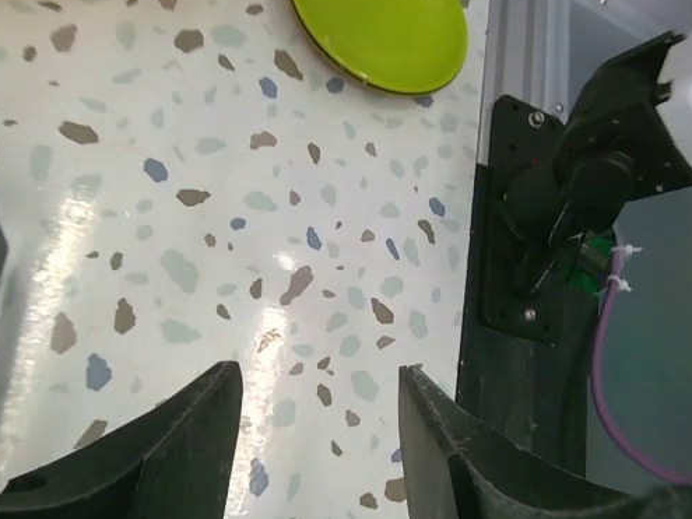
the point at (257, 77) camera distance (inches) ... 14.7
spatial distance the point at (2, 101) to the point at (357, 4) (inches) ... 9.9
farther from camera (the point at (576, 404) vs the point at (108, 133)) ... point at (576, 404)
the point at (358, 484) depth (from camera) (inches) ... 12.6
range to the point at (78, 368) (inches) ... 10.9
which farther the point at (2, 101) or the point at (357, 4) ... point at (357, 4)
